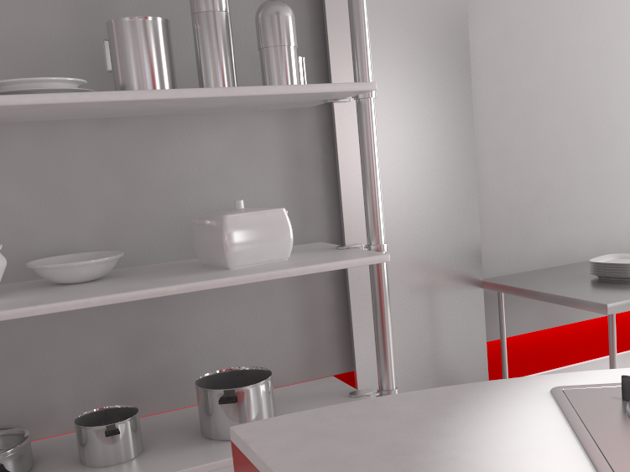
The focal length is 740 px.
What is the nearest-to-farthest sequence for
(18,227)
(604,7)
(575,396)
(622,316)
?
(575,396), (18,227), (604,7), (622,316)

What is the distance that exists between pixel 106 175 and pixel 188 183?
266 millimetres

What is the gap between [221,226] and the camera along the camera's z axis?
2.18m

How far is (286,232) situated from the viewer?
2281mm

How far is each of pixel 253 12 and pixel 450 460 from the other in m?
2.12

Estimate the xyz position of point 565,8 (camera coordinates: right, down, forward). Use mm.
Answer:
(1068, -967, 3151)

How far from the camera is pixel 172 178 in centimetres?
256

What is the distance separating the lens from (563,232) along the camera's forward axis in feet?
10.6

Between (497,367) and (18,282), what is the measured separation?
2.18 m

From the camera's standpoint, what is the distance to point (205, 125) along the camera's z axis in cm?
259

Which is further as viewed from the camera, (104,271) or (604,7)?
(604,7)

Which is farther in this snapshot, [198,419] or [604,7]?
[604,7]

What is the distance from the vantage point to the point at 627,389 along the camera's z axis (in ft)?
3.02

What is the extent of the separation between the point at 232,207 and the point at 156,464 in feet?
3.08

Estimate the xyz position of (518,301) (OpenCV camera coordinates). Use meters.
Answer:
(0.88, 0.28, 3.15)

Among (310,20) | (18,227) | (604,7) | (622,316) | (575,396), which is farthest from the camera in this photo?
(622,316)

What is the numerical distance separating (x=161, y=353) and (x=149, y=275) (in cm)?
45

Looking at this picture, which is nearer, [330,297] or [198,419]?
[198,419]

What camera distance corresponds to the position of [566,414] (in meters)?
0.90

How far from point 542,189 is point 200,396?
175 centimetres

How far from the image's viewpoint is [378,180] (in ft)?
8.12

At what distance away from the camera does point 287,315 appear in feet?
9.02

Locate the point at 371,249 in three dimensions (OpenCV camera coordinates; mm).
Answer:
(189, 45, 2490)
